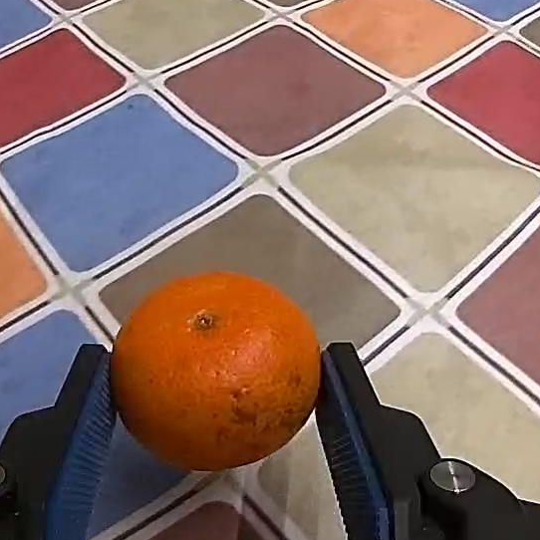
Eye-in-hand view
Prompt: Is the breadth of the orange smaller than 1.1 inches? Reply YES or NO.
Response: NO

